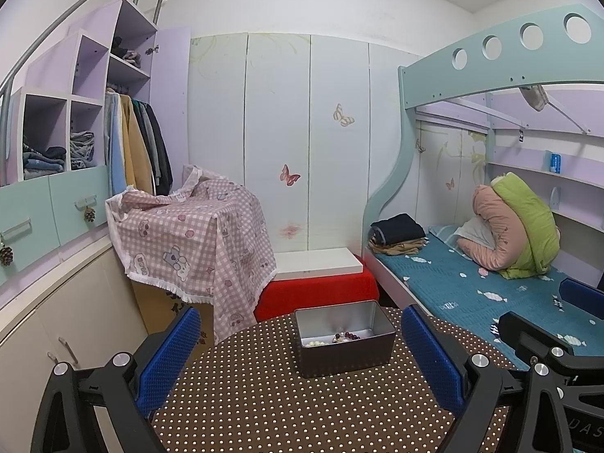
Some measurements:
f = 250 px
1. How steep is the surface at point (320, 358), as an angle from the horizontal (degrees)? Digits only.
89
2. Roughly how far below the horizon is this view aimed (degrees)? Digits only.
16
